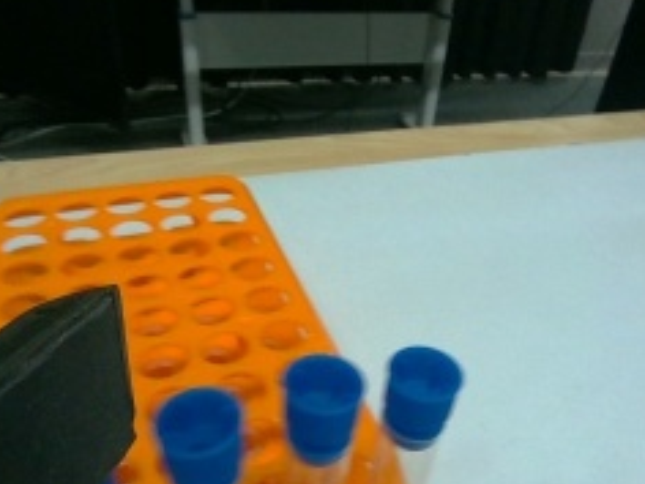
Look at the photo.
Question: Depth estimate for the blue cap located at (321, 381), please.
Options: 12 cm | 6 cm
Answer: 12 cm

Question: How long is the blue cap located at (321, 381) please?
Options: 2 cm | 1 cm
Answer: 2 cm

